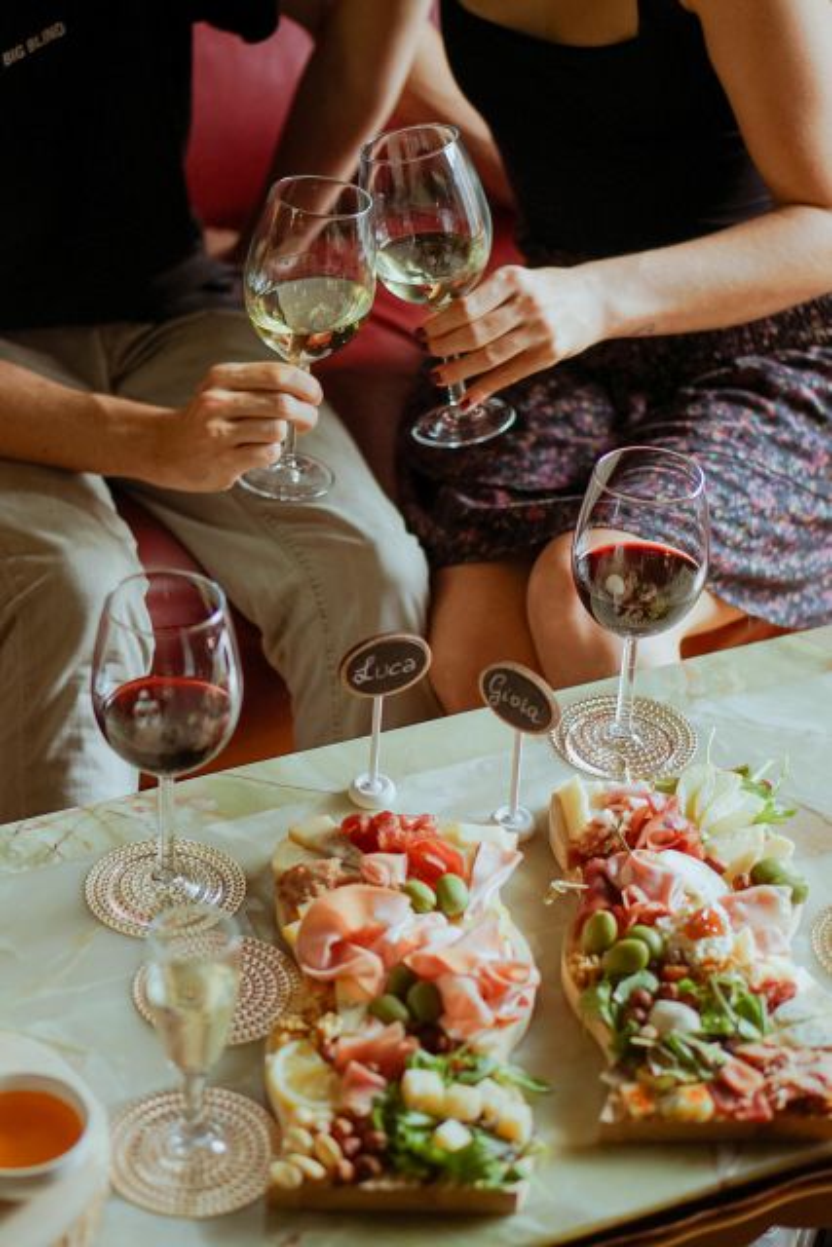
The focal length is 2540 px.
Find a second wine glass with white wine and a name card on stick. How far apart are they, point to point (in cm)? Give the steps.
Second wine glass with white wine: pixel (306, 301), depth ≈ 169.5 cm
Name card on stick: pixel (378, 684), depth ≈ 153.4 cm
Offset in the image plane ≈ 25.7 cm
Depth offset = 169.5 - 153.4 = 16.1 cm
Straight-line distance = √(offset in the image plane² + depth offset²) = √(25.7² + 16.1²) = 30.3 cm
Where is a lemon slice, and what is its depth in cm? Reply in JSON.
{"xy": [301, 1082], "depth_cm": 135.4}
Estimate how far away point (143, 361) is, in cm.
214.3
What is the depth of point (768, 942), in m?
1.44
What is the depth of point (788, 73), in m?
1.82
